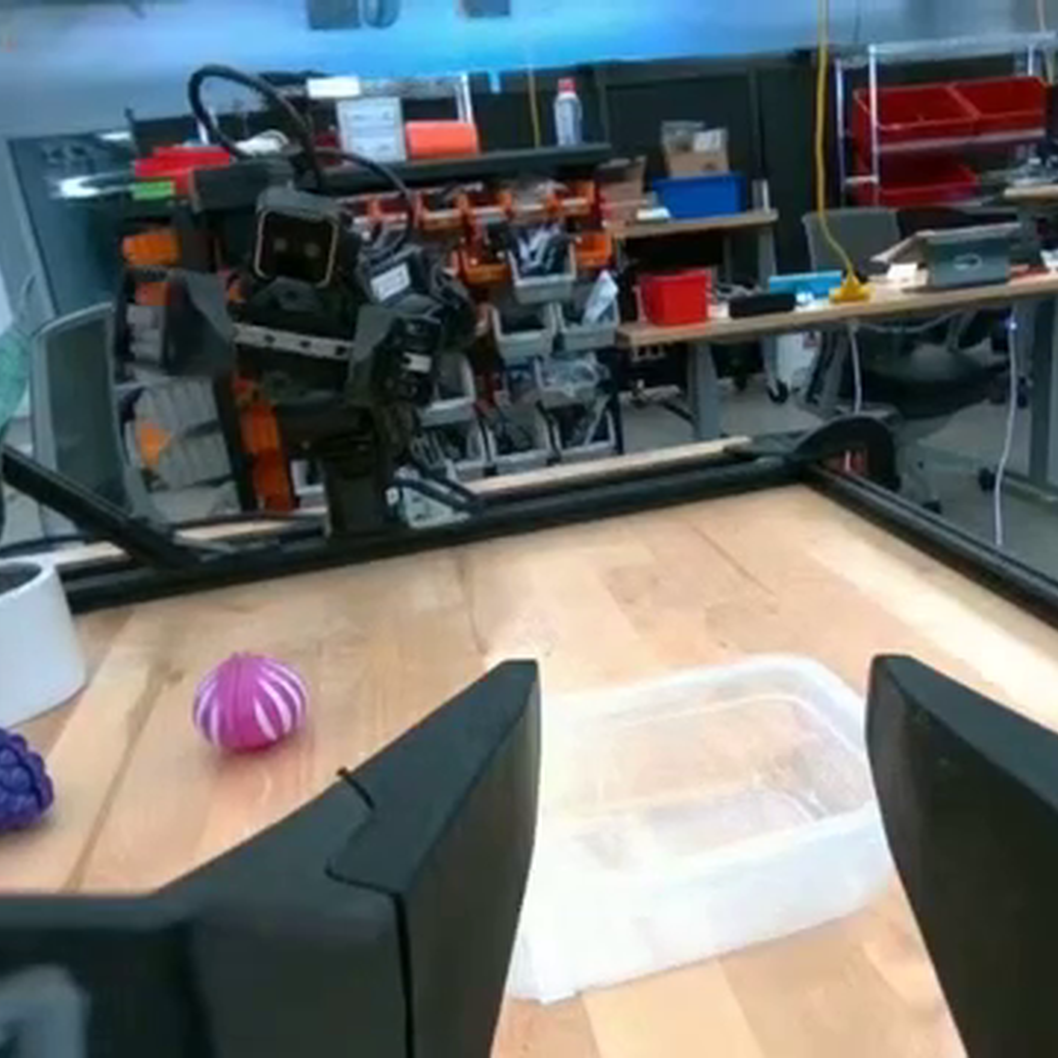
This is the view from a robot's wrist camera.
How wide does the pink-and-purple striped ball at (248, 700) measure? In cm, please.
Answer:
5.4 cm
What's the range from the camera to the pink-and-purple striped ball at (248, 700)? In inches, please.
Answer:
18.7 in
